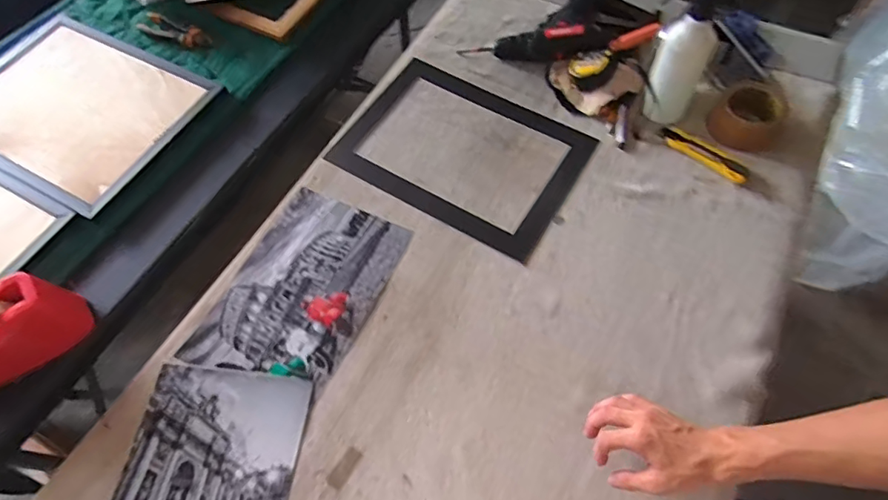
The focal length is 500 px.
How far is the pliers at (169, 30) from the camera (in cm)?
97.2
